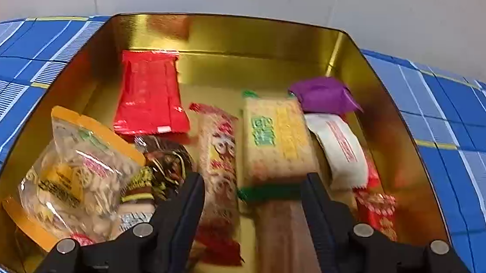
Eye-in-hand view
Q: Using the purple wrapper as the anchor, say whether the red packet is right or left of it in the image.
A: left
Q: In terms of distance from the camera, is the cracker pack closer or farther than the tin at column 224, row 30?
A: closer
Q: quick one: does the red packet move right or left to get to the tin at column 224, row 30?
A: right
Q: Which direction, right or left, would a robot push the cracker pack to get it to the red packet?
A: left
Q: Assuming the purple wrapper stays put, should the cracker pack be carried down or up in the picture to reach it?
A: up
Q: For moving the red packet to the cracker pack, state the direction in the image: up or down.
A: down
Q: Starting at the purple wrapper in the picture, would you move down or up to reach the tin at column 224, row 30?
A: up
